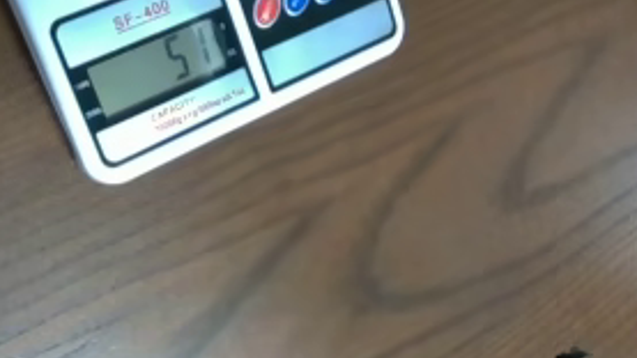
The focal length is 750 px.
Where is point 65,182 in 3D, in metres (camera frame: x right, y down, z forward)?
(-0.093, 0.001, 0.265)

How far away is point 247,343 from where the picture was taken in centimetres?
30.3

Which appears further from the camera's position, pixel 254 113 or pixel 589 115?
pixel 589 115

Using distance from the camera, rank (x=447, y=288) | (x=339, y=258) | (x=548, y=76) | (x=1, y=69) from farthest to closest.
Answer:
(x=548, y=76), (x=447, y=288), (x=339, y=258), (x=1, y=69)

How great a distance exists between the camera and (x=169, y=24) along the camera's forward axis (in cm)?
26.6

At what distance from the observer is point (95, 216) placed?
0.27 metres

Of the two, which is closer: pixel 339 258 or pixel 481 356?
pixel 339 258

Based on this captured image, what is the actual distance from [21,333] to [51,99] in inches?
3.33

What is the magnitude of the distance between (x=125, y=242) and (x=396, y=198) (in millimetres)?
126

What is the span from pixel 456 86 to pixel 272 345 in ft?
0.49

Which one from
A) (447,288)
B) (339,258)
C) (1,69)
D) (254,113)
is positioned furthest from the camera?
(447,288)

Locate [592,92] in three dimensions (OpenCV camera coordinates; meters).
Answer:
(0.137, -0.045, 0.409)

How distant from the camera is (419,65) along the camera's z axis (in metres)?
0.35

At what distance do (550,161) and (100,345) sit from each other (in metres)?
0.24

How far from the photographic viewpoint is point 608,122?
414mm

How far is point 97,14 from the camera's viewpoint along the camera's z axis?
251mm

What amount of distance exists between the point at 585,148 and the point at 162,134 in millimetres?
234

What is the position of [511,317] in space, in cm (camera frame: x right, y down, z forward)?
(8.9, 6.6, 37.6)

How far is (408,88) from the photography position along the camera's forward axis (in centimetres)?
34.8

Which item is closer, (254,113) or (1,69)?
(1,69)

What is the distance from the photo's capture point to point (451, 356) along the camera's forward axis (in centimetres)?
35.7

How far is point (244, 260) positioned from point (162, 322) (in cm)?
4.2

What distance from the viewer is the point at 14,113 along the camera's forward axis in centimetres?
25.6
